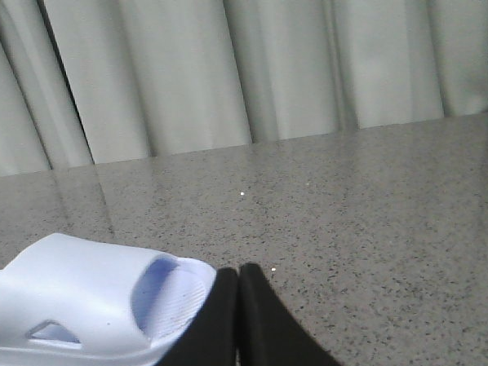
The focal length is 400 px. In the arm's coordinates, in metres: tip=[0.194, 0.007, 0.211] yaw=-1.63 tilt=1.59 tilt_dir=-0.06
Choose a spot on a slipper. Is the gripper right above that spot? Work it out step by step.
Slipper: pixel (79, 311)
Going straight down, the gripper lands: below the image
Error right in the image ≈ -0.098 m
Error up in the image ≈ 0.085 m
Image right, in the arm's axes = (cos(yaw), sin(yaw)) = (cos(-1.63), sin(-1.63)) = (-0.059, -0.998)
Image up, in the arm's axes = (-sin(yaw), cos(yaw)) = (0.998, -0.059)
Move = error right * image right + error up * image up = -0.098 * (-0.059, -0.998) + 0.085 * (0.998, -0.059) = (0.091, 0.093) m
Goal = tip + move = (0.194, 0.007) + (0.091, 0.093) = (0.285, 0.100) m
Distance to move = sqrt(0.091^2 + 0.093^2) = 0.130 m
Lined up (within 0.02 m)? 0.130 >= 0.02, so no
